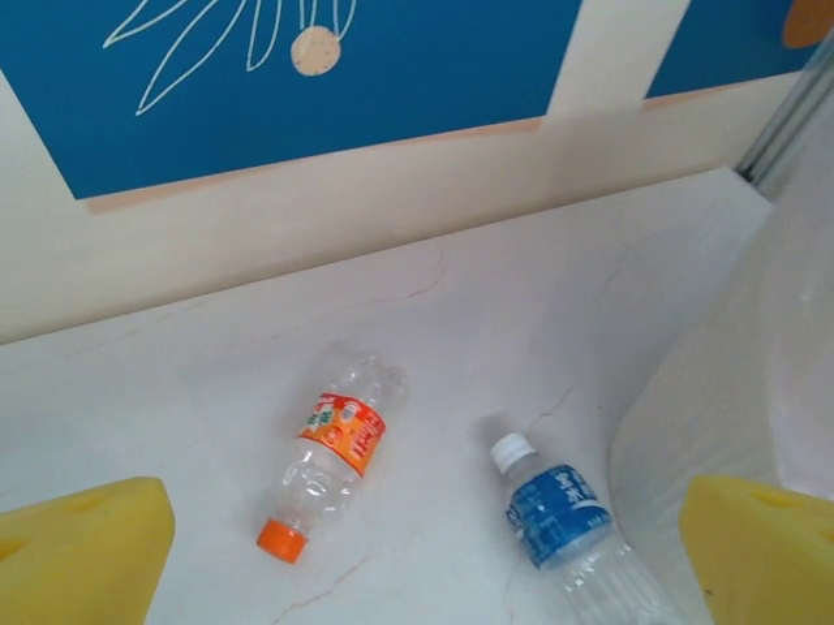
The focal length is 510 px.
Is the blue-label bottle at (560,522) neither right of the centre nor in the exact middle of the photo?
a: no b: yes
a
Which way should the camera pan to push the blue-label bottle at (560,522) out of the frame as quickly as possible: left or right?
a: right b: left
b
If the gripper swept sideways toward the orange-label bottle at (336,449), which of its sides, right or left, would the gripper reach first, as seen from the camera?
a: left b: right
b
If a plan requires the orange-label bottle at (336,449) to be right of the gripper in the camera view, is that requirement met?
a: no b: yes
a
